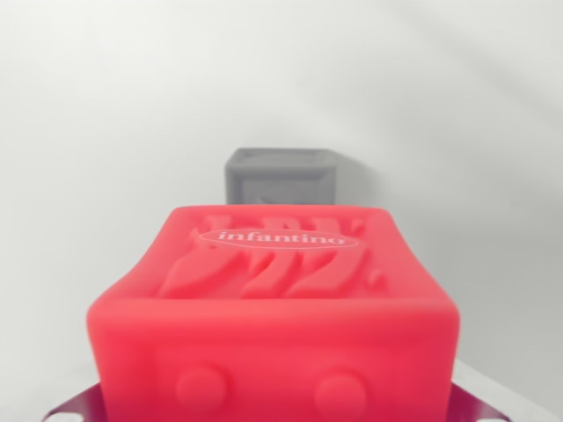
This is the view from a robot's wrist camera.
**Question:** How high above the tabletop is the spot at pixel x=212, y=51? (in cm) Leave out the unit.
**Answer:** 0.0

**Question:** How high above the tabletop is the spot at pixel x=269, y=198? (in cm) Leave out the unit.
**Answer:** 4.6

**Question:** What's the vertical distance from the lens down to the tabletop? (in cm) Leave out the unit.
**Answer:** 26.1

